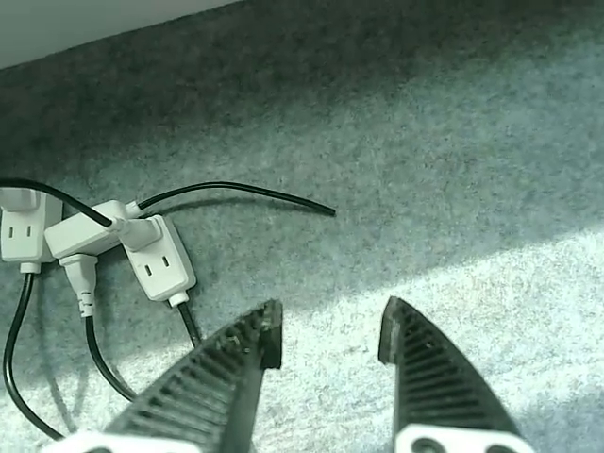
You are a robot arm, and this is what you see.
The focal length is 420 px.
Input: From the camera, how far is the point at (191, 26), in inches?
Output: Roughly 12.3 in from the viewpoint.
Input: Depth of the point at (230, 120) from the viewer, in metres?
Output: 0.298 m from the camera.
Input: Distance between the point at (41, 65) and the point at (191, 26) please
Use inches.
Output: Estimated: 4.5 in.
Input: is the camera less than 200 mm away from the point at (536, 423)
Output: no
